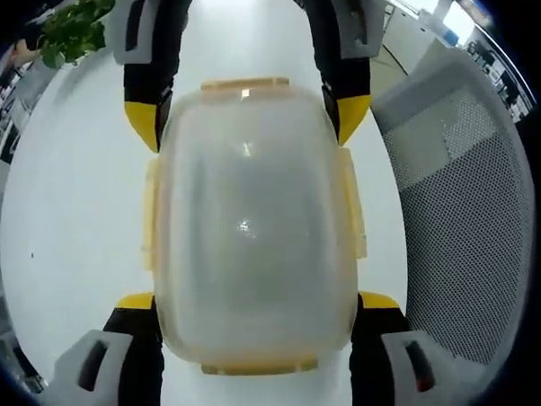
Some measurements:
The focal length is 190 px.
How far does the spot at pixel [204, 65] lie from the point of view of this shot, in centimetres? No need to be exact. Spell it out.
twenty-two centimetres
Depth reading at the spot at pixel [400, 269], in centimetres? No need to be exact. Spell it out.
sixteen centimetres
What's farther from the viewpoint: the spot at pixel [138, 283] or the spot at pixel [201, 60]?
the spot at pixel [201, 60]
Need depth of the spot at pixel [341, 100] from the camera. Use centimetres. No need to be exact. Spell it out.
nine centimetres
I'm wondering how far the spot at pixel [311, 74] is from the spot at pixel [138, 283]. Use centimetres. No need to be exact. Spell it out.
thirty-three centimetres
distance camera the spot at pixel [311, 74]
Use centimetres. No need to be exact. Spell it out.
twenty-two centimetres
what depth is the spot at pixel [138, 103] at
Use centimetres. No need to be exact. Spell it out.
eight centimetres
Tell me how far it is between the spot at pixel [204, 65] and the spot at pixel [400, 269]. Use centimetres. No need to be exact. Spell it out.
thirty-seven centimetres
